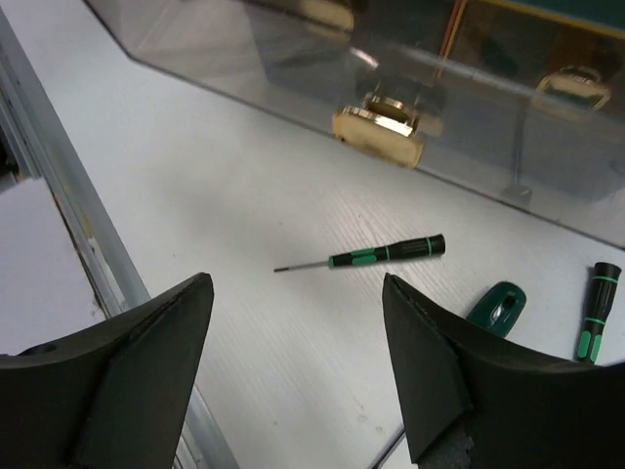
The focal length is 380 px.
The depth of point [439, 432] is 3.4 in.
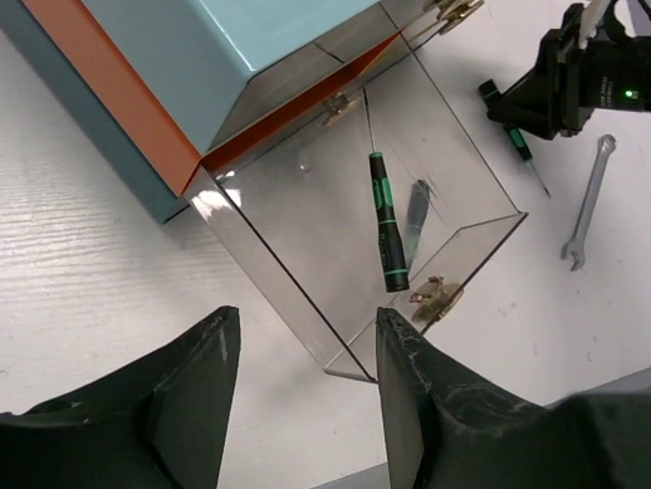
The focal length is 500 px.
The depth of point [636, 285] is 23.3 in.
